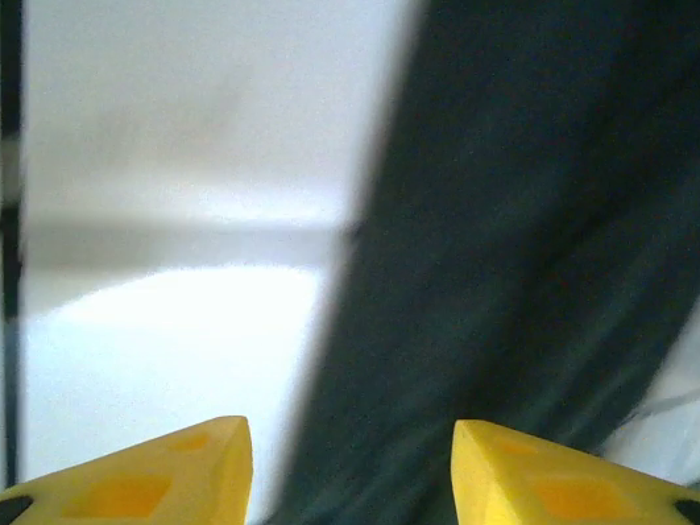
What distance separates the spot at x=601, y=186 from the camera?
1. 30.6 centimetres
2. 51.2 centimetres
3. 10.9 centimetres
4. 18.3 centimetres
4.
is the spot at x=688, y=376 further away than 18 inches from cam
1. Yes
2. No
2.
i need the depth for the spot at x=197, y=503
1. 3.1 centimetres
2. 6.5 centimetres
2.
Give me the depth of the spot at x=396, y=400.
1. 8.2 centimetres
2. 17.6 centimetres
2.
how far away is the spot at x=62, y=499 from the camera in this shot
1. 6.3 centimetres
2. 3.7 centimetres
1.
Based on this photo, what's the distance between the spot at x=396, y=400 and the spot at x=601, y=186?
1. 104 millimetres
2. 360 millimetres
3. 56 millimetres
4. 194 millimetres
1.
